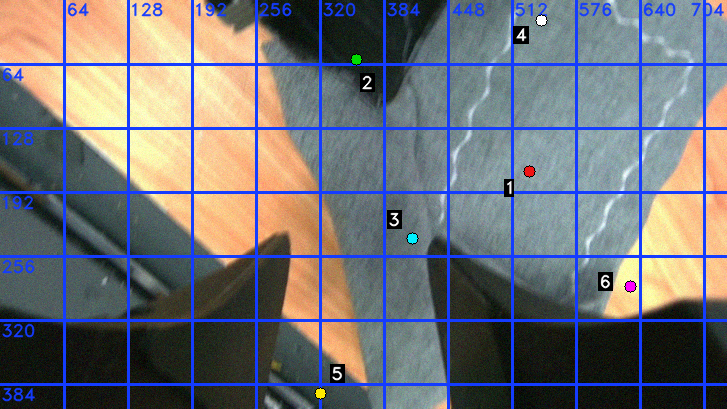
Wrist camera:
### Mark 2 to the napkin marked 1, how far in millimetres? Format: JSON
{"result_mm": 126}

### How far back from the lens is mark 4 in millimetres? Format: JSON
{"result_mm": 191}

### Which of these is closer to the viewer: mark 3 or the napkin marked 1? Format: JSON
{"result": "mark 3"}

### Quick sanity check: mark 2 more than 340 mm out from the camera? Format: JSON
{"result": false}

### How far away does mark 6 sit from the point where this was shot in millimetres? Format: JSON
{"result_mm": 240}

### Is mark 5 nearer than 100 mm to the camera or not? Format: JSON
{"result": false}

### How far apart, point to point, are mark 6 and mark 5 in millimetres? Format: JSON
{"result_mm": 213}

